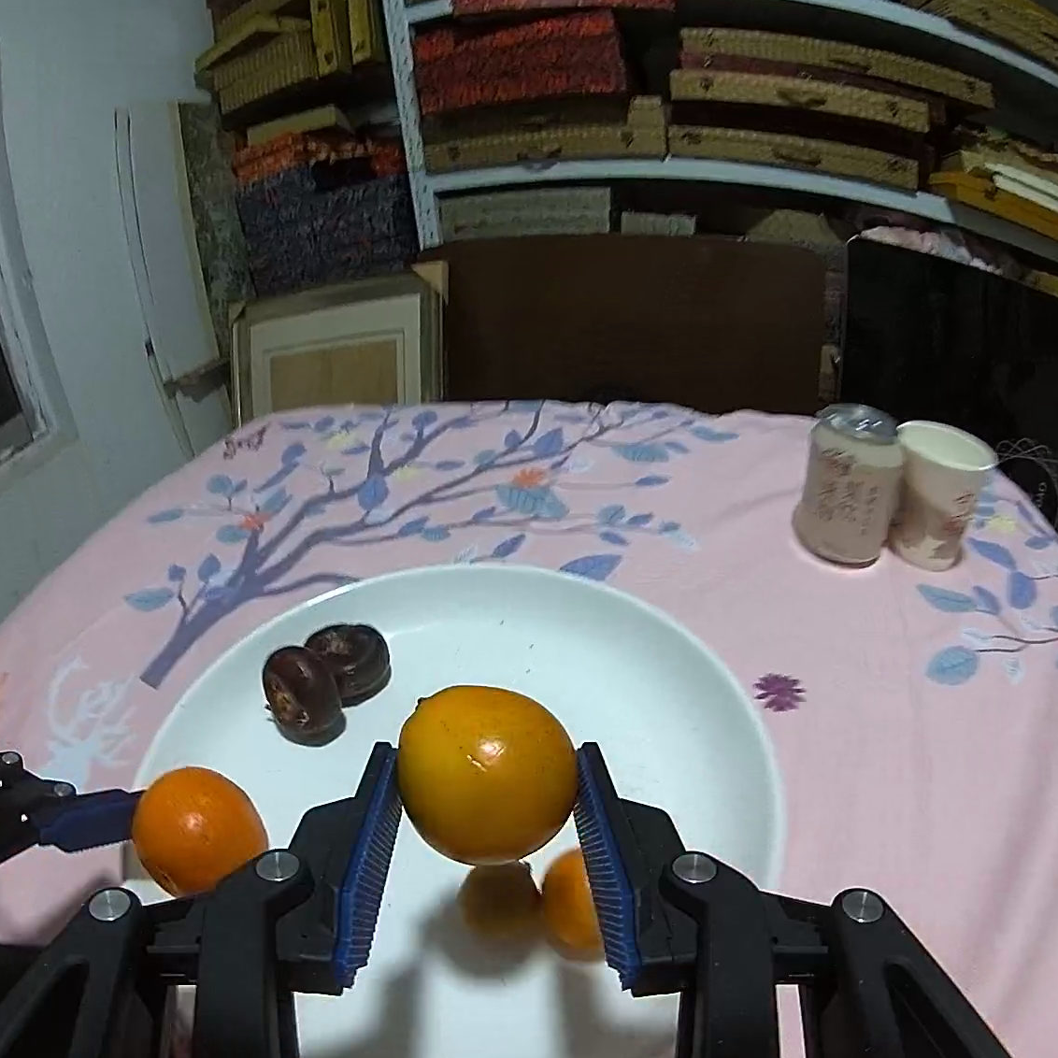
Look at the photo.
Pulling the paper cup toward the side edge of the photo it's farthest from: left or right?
Left.
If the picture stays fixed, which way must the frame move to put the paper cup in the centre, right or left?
Right.
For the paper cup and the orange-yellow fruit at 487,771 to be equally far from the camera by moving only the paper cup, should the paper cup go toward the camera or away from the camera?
Toward the camera.
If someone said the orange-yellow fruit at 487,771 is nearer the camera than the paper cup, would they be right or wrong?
Right.
